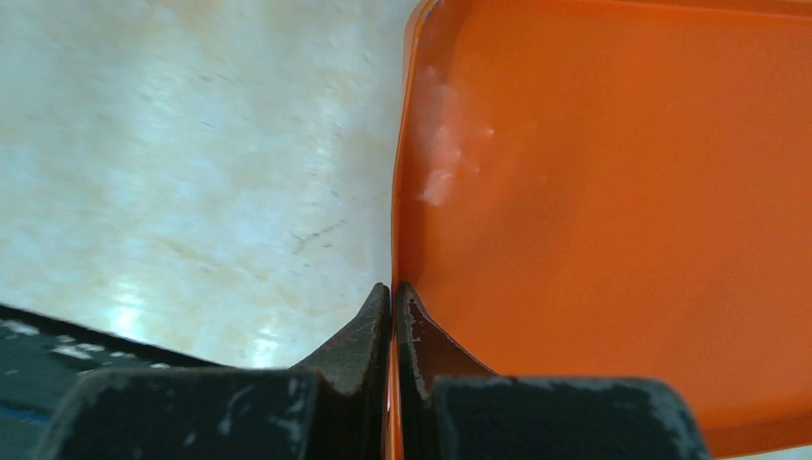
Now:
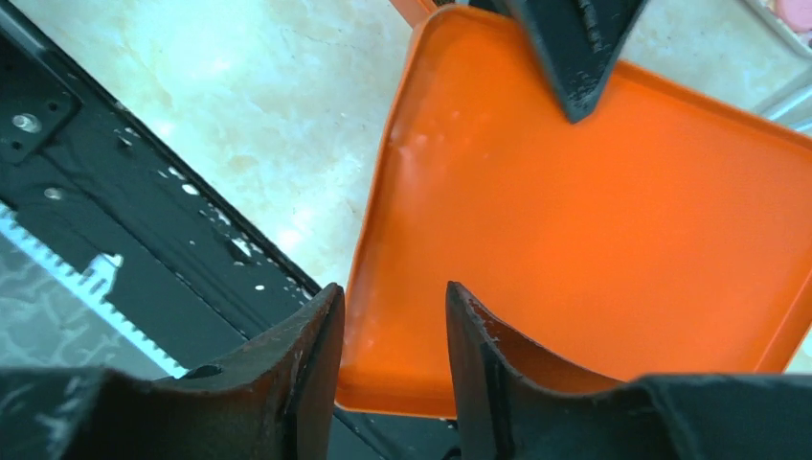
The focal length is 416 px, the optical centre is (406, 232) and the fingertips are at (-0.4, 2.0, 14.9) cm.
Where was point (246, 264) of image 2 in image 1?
[93, 369]
